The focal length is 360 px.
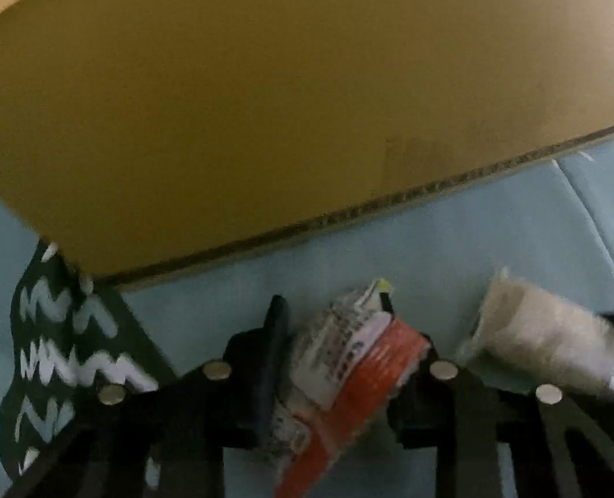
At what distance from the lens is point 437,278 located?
0.127 meters

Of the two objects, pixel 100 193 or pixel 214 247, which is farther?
pixel 214 247

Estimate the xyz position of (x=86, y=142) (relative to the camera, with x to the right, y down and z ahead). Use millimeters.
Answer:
(-51, -23, 68)

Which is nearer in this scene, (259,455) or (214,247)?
(259,455)

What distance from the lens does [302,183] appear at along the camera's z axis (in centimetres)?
10.8

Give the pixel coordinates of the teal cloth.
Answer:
(270,298)

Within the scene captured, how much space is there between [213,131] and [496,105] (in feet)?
0.298

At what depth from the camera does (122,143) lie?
72 millimetres

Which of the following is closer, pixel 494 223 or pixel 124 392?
pixel 124 392

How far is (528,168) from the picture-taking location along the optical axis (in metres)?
0.145

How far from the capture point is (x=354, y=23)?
0.061m

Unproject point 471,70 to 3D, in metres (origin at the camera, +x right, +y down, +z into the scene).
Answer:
(0.046, -0.049, 0.082)

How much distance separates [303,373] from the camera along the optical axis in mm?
90

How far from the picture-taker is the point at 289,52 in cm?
6.5

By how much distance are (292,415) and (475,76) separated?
0.350ft

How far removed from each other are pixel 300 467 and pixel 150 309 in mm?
81

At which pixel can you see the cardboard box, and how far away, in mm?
(300, 78), 72 mm

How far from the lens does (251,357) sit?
0.297ft

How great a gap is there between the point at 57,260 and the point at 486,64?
17.6 centimetres
